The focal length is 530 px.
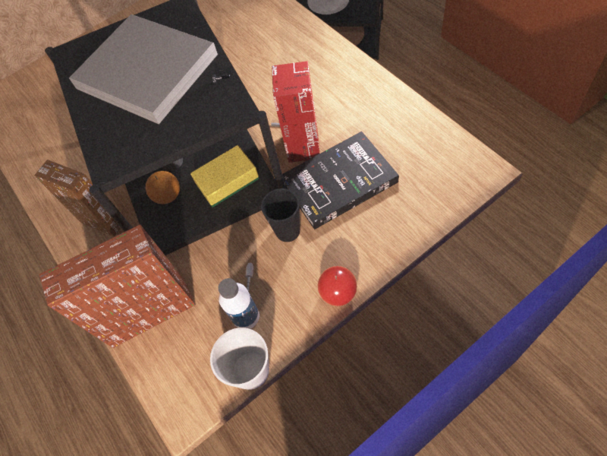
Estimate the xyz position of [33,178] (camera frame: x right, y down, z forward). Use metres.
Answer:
(-0.590, -0.109, 1.153)

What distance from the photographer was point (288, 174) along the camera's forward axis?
104.9cm

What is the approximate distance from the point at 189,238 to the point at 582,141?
5.315 ft

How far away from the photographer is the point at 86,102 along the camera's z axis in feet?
2.907

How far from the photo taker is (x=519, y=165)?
1952 millimetres

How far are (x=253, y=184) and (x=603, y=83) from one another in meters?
1.538

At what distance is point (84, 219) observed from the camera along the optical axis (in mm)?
1040

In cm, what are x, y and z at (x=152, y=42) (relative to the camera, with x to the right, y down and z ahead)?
(-25.9, -31.7, 90.0)

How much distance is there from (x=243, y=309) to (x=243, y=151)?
38.0cm

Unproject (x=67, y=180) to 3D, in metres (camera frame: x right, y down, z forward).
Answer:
(-0.412, -0.083, 0.918)

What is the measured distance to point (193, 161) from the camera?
110.2 centimetres

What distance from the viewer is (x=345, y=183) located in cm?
102.3

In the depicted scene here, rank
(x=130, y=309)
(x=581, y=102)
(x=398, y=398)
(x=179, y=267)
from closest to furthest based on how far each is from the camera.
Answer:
(x=130, y=309), (x=179, y=267), (x=398, y=398), (x=581, y=102)

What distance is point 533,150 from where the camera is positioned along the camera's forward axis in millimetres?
1975

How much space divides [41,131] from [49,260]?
91.7 centimetres

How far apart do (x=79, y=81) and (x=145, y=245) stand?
0.316 m

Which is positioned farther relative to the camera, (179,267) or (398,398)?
(398,398)

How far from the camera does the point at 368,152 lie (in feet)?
3.454

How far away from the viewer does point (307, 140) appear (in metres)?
1.035

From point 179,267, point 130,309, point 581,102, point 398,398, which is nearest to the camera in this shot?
point 130,309

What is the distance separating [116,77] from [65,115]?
442mm
